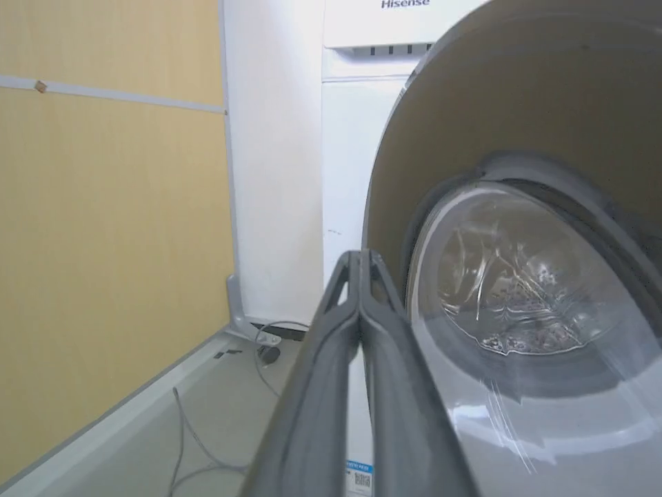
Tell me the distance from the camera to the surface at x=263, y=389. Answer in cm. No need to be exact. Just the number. 98
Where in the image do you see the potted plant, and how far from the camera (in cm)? Not found.
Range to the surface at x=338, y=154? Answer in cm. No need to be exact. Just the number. 44
